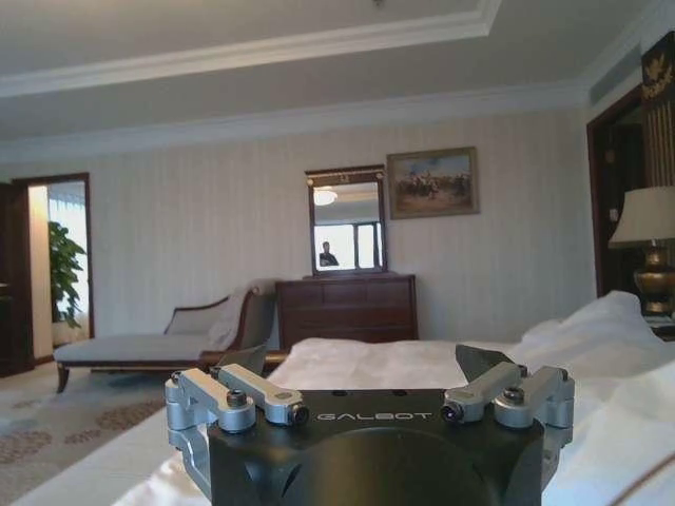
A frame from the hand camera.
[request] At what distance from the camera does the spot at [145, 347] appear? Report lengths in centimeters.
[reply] approximately 344.7 centimeters
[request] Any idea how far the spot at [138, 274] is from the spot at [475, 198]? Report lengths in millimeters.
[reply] approximately 3346 millimeters
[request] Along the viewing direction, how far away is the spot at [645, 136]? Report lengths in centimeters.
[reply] approximately 269.1 centimeters
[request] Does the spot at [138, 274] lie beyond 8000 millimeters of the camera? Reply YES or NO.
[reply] NO
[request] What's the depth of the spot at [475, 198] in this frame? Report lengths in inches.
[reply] approximately 146.2 inches
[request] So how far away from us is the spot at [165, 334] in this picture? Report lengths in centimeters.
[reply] approximately 401.4 centimeters
